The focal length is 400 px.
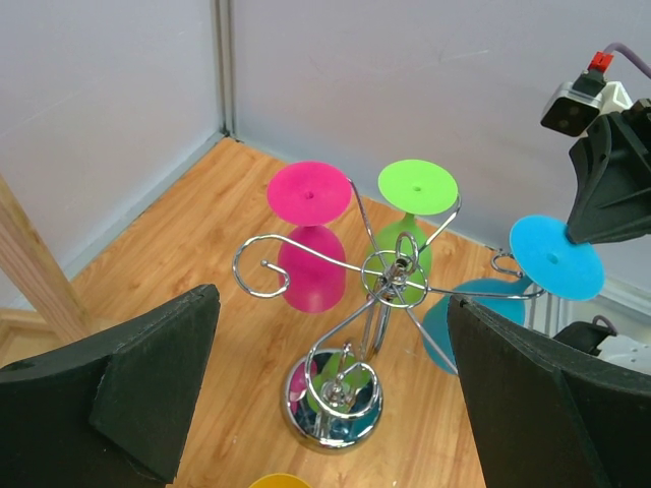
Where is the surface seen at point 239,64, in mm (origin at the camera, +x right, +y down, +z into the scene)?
(-189, -376, 811)

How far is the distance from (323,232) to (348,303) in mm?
291

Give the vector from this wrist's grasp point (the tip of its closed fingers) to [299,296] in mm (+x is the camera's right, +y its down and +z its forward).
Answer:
(-35, 35, 288)

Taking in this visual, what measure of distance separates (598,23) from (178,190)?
0.729 meters

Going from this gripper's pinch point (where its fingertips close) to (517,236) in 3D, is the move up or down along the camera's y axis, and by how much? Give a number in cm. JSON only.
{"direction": "up", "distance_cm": 2.7}

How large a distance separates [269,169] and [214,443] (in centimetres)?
54.1

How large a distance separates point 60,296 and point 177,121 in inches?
17.76

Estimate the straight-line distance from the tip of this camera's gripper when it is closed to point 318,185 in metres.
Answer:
0.224

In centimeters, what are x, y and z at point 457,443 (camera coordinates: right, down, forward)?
(18.0, 28.1, 56.4)

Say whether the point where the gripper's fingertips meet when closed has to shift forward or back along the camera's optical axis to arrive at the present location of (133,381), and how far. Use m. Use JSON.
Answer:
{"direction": "back", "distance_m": 0.061}

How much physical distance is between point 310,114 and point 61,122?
0.447 meters

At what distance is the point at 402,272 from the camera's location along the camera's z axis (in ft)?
1.045

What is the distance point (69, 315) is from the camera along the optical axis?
464 millimetres

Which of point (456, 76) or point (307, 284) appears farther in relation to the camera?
point (456, 76)

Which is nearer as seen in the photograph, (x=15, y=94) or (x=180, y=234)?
(x=15, y=94)

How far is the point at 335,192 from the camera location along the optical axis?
355 millimetres

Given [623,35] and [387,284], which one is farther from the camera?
[623,35]

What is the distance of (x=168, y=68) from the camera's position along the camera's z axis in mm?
687

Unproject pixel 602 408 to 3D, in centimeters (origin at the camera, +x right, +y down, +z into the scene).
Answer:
(4.4, 2.6, 6.3)

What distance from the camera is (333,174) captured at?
0.367 meters

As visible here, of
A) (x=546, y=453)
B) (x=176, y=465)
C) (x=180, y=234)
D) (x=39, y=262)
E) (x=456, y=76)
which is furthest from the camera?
(x=180, y=234)

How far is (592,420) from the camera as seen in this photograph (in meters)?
0.066

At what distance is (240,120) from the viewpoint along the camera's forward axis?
915 mm

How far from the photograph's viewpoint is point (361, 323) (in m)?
0.658

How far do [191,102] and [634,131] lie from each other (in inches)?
28.63

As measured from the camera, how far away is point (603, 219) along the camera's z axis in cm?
31.2

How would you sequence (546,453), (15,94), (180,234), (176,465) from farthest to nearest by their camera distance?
(180,234) → (15,94) → (176,465) → (546,453)
